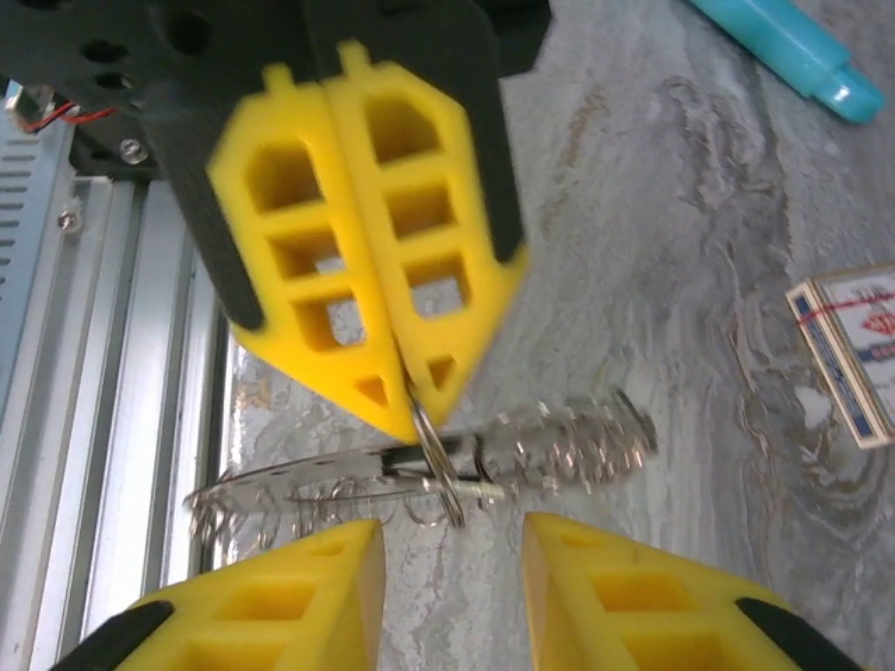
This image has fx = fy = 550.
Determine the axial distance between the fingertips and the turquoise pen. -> 311 mm.
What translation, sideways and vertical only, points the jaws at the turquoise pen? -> Right by 223 mm and up by 86 mm.
